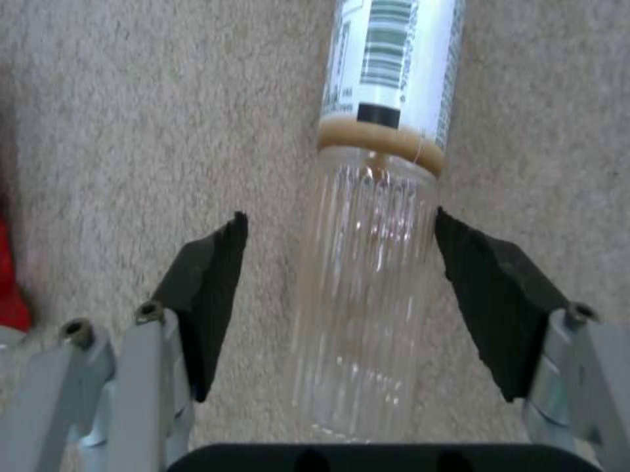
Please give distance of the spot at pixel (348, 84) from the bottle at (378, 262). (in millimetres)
Roughly 51 millimetres
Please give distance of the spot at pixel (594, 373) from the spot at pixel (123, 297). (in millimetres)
Roughly 203 millimetres
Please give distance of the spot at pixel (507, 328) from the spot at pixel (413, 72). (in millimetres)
Roughly 70 millimetres
